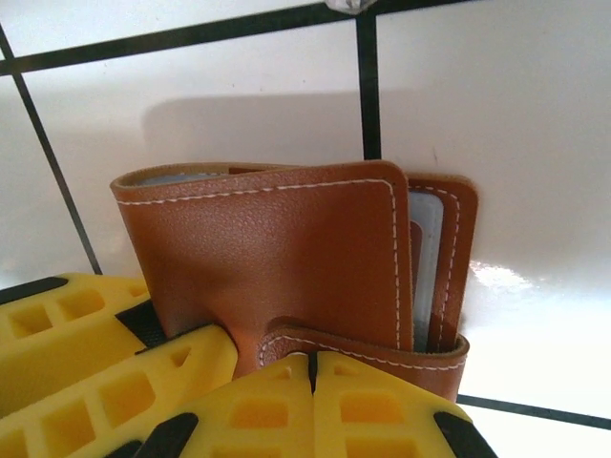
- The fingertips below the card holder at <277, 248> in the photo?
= Yes.
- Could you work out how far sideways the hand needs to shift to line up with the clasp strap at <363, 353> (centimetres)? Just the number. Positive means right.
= +1.1
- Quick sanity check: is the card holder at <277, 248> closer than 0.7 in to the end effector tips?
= No.
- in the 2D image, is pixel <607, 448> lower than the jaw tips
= Yes.
